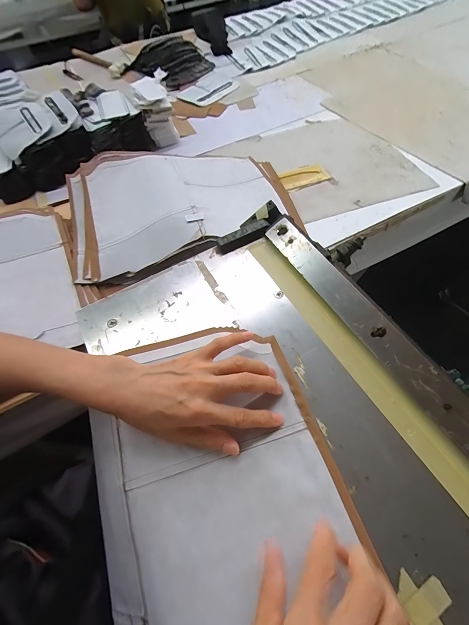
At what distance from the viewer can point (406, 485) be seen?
0.25m

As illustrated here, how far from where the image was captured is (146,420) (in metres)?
0.25

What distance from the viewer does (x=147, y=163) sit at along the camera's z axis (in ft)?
2.11

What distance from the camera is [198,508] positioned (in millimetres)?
251

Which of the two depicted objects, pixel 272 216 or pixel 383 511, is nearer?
pixel 383 511

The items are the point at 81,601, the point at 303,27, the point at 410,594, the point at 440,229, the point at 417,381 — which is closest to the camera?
the point at 410,594

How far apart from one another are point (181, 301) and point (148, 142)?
620 mm

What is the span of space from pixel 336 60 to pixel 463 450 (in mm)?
1338

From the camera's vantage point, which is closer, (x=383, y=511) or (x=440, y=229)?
(x=383, y=511)

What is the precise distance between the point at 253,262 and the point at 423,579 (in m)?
0.35

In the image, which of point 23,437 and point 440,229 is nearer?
point 23,437

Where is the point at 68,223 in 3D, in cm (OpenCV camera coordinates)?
(-35.4, -18.9, 59.3)

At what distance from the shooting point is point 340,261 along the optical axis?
35.3 cm

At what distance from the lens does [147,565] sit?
238 millimetres

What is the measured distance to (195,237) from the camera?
1.571 feet

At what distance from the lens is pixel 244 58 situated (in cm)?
106.6

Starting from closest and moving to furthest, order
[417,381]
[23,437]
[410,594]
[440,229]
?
[410,594] < [417,381] < [23,437] < [440,229]

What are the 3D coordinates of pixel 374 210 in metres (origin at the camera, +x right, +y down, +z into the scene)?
(0.302, -0.220, 0.599)

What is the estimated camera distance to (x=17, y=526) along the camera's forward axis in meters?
0.38

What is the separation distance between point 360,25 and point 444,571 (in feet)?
5.86

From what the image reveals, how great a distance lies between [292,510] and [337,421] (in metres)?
0.09

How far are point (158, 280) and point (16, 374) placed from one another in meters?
0.18

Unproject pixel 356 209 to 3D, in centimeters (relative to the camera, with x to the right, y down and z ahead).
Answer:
(26.4, -22.2, 60.1)
